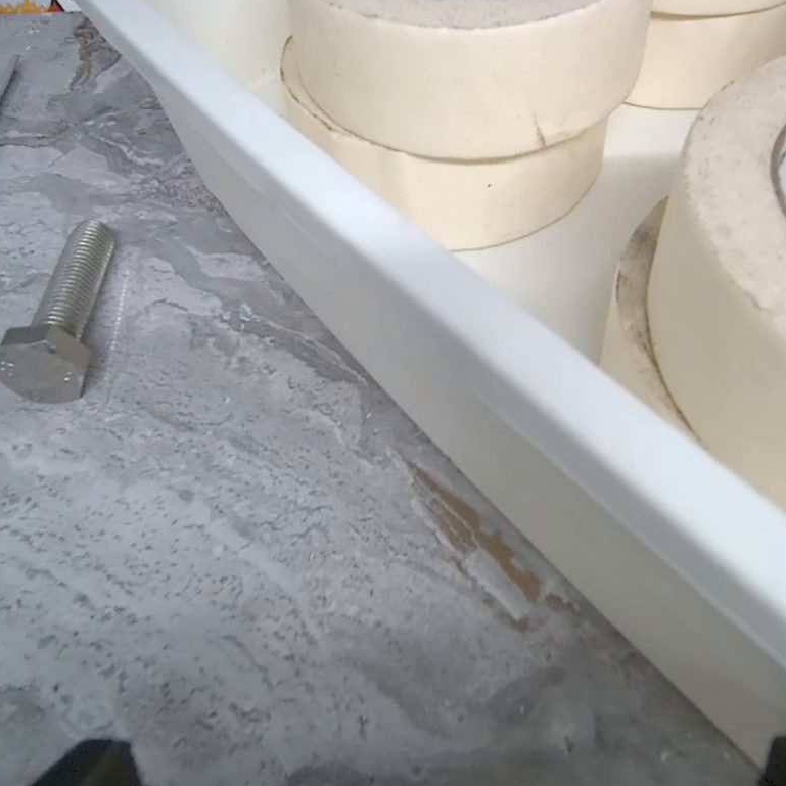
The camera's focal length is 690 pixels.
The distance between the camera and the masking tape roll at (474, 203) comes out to twenty-one centimetres.
